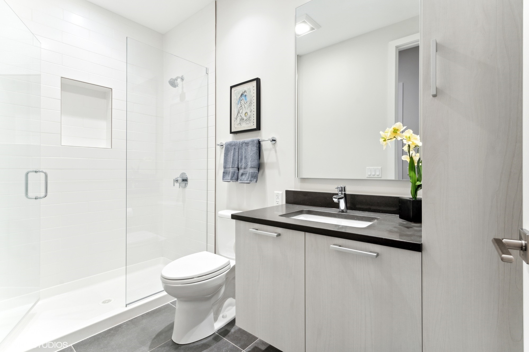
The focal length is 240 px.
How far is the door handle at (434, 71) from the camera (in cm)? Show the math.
Edges: (433, 39), (433, 96)
Actual span ≈ 17.5 cm
Apparent span = 96 − 39 = 57 px
Distance = focal length × actual span ÷ apparent span = 240 × 17.5 ÷ 57 = 73.7 cm
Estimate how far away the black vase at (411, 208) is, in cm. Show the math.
Edges: (410, 198), (410, 221)
Actual span ≈ 11.6 cm
Apparent span = 221 − 198 = 23 px
Distance = focal length × actual span ÷ apparent span = 240 × 11.6 ÷ 23 = 121.0 cm
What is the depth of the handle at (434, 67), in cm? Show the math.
Edges: (433, 38), (433, 96)
Actual span ≈ 17.5 cm
Apparent span = 96 − 38 = 58 px
Distance = focal length × actual span ÷ apparent span = 240 × 17.5 ÷ 58 = 72.4 cm
